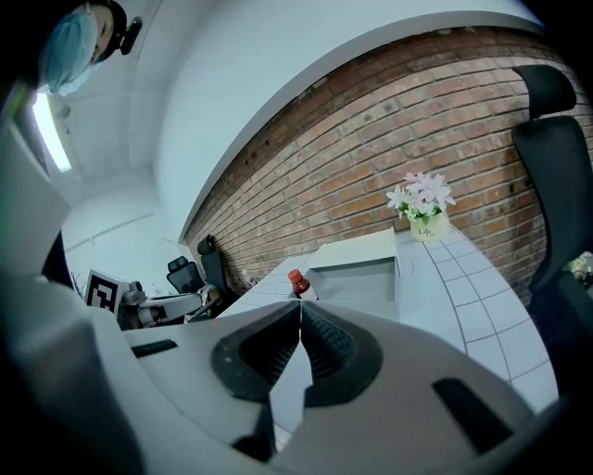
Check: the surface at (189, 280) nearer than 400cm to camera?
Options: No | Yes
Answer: Yes
